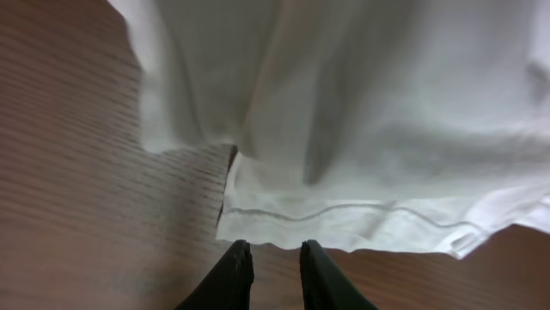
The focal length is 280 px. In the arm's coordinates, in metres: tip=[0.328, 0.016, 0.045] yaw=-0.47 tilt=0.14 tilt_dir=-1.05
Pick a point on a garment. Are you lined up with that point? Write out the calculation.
Garment: at (375, 98)
Spot straight below the gripper: (262, 168)
Error right in the picture ≈ 0.052 m
Error up in the picture ≈ 0.035 m
Picture right, in the arm's axes = (cos(yaw), sin(yaw)) = (cos(-0.47), sin(-0.47)) = (0.892, -0.453)
Picture up, in the arm's axes = (-sin(yaw), cos(yaw)) = (0.453, 0.892)
Move = error right × picture right + error up × picture up = 0.052 × (0.892, -0.453) + 0.035 × (0.453, 0.892) = (0.062, 0.008) m
New position = tip + move = (0.328, 0.016) + (0.062, 0.008) = (0.390, 0.024) m
Length of the move = √(0.062² + 0.008²) = 0.063 m
Lined up (within 0.02 m)? 0.063 ≥ 0.02, so no
